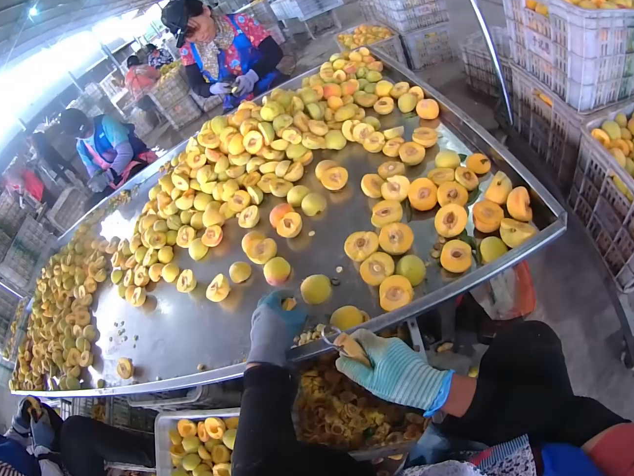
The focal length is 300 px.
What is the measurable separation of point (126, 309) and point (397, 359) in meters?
0.839

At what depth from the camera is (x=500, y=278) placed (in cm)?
64.9

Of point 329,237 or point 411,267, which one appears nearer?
point 411,267

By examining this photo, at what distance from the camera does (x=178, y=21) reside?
931 mm

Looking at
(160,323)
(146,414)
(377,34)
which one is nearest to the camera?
(160,323)

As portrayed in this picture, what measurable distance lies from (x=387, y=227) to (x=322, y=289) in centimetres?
16.8

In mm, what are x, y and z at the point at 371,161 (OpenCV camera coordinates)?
(142, -196, 753)

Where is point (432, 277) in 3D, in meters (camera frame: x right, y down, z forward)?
(0.202, 0.072, 0.498)

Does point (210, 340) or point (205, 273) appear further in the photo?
point (205, 273)

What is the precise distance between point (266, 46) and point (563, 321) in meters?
1.676

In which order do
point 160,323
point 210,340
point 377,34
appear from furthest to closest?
1. point 377,34
2. point 160,323
3. point 210,340

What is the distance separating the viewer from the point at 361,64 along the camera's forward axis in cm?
99.3

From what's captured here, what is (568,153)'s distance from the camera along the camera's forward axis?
0.601 meters

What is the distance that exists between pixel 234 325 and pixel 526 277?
26.50 inches

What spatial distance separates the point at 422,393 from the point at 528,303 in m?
0.470

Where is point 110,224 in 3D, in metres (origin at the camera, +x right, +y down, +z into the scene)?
(-1.066, -0.050, 1.299)

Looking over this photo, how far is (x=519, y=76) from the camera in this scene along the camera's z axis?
672mm

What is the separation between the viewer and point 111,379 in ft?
2.127

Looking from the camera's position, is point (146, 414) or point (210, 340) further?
point (146, 414)

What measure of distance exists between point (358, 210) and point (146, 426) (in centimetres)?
112.5

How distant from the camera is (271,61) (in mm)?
1342

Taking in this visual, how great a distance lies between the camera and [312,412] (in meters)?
0.649

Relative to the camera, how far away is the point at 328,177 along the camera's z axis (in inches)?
27.58
